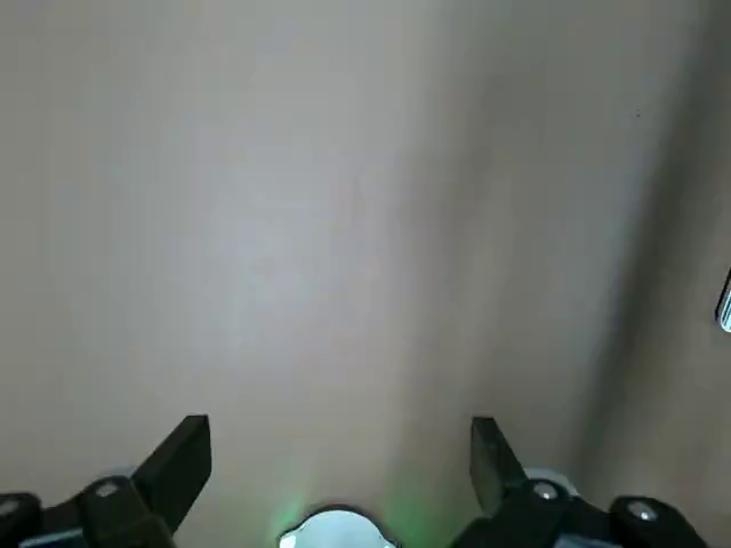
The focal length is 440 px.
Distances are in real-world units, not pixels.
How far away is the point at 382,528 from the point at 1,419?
0.595 meters

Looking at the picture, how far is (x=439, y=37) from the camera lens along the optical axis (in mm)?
516

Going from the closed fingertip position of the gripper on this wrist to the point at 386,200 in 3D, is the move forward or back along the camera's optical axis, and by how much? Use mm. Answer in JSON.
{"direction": "forward", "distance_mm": 411}

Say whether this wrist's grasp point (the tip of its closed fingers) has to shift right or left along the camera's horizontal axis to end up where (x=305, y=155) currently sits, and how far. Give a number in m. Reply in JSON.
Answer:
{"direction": "left", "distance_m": 0.069}

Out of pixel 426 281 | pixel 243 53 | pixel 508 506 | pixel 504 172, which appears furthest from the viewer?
pixel 426 281

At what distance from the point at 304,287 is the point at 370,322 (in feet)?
0.337

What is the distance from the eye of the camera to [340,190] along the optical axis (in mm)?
562

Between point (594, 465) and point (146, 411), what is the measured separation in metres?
0.684

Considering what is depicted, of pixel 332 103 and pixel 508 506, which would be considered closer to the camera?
pixel 508 506

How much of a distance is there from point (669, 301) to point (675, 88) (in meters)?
0.279

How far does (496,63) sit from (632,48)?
162mm

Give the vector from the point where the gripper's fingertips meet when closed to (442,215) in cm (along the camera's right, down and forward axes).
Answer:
(10.5, -13.5, 41.7)

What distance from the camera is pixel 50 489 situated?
26.66 inches

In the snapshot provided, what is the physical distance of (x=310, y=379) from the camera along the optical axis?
24.97 inches

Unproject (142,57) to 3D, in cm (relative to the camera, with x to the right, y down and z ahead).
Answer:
(-26.5, -26.2, 51.6)

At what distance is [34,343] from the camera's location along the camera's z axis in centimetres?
61.1

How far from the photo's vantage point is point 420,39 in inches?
20.32

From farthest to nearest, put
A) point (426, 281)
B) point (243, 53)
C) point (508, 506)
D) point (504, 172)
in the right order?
point (426, 281)
point (504, 172)
point (243, 53)
point (508, 506)

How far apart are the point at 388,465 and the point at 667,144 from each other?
0.585 m

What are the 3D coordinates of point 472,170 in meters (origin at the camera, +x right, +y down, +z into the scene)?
(0.132, -0.138, 0.558)

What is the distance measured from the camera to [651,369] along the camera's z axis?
25.18 inches

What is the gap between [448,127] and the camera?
543mm

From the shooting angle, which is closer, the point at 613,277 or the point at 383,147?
the point at 383,147

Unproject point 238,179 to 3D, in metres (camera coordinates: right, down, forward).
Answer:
(-0.163, -0.127, 0.556)

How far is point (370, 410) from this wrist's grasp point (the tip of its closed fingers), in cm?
51.3

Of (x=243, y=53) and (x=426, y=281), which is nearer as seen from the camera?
(x=243, y=53)

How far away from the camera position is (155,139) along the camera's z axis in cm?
54.1
